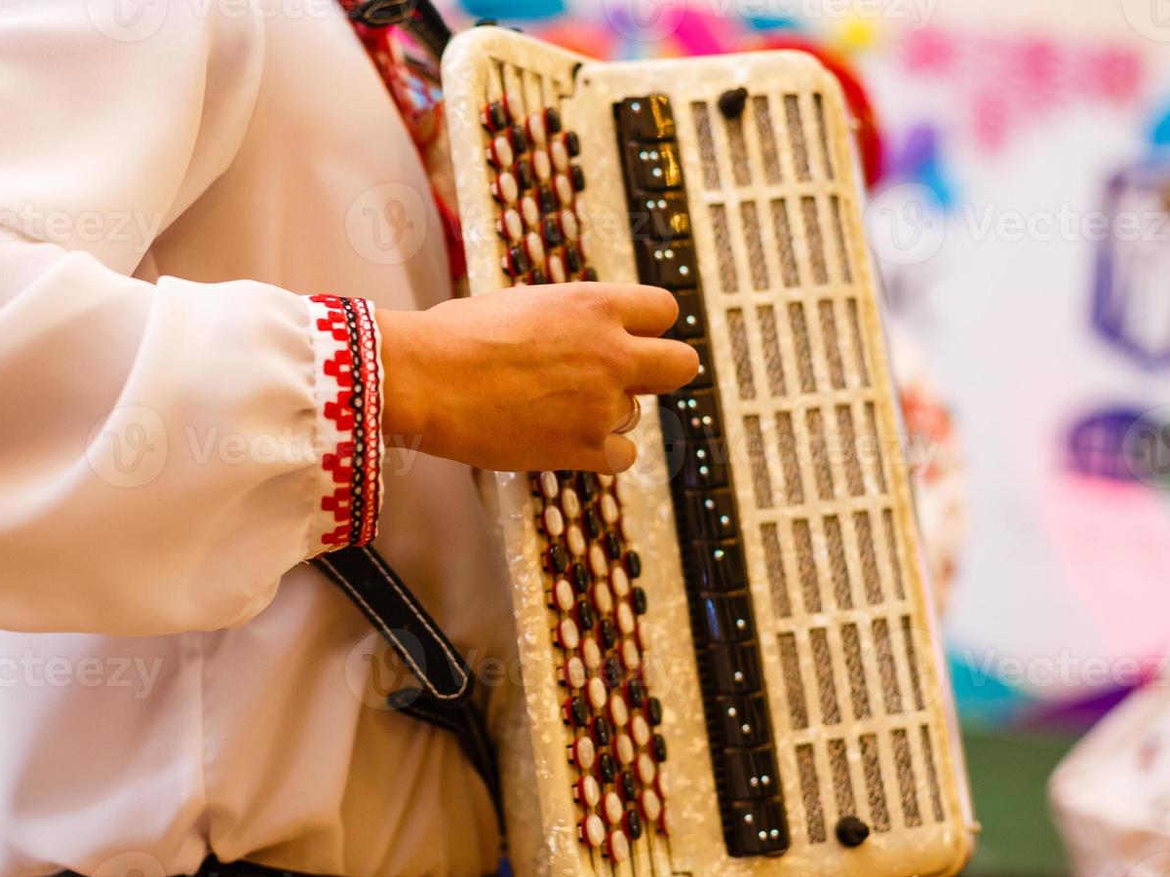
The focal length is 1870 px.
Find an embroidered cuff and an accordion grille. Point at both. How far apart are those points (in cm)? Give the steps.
Embroidered cuff: at (346, 418), depth ≈ 76.7 cm
Accordion grille: at (816, 463), depth ≈ 96.7 cm
Offset in the image plane ≈ 23.3 cm
Depth offset = 96.7 − 76.7 = 20.0 cm
Total distance = √(offset in the image plane² + depth offset²) = √(23.3² + 20.0²) = 30.7 cm
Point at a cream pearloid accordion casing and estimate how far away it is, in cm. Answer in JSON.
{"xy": [723, 521], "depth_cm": 94.4}
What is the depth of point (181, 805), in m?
0.857
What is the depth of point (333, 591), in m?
0.891
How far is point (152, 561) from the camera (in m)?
0.754
